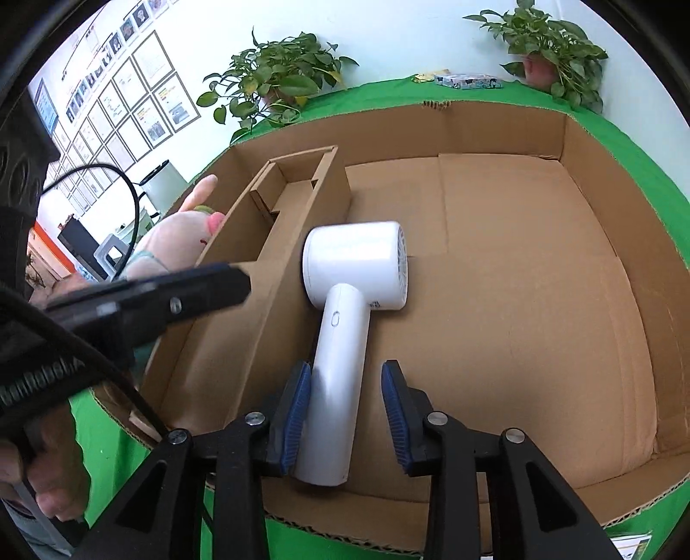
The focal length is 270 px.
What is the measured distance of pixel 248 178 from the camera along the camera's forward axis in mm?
342

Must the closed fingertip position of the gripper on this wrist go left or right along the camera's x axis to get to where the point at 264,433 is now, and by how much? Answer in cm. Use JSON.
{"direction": "left", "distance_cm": 2.7}

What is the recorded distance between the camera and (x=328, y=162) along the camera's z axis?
207mm

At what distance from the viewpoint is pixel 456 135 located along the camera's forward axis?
0.247 meters

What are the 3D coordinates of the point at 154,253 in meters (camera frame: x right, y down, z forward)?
(-0.139, -0.034, 0.155)

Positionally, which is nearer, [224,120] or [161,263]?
[161,263]

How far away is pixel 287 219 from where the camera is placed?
0.219 metres

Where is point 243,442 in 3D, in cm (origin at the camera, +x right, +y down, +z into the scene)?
(-3.0, 4.2, 6.6)

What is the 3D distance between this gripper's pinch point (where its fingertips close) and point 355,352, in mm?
12

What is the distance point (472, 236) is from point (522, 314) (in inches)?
3.11

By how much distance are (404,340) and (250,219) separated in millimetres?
166

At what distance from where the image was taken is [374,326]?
0.176 meters

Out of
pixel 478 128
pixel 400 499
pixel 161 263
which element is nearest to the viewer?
pixel 400 499

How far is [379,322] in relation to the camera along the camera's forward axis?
0.579 feet

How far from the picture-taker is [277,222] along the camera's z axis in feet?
0.728

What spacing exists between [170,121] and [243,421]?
167.2 cm

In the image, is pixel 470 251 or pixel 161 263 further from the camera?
pixel 470 251

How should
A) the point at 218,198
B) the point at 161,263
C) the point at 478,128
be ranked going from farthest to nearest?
the point at 218,198
the point at 478,128
the point at 161,263

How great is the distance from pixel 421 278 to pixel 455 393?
0.282ft

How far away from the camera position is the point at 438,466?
0.213 feet

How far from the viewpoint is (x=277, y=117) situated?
0.669 metres

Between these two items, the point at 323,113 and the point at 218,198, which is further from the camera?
the point at 323,113

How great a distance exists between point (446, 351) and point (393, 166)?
0.769ft

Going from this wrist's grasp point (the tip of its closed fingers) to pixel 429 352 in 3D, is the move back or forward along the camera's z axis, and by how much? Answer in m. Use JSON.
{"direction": "forward", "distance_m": 0.026}

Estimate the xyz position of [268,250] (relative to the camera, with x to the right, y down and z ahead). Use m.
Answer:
(-0.061, -0.039, 0.200)

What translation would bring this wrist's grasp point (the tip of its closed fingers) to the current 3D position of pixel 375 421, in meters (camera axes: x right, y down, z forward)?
(0.016, 0.033, 0.012)

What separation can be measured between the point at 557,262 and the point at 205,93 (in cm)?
95.1
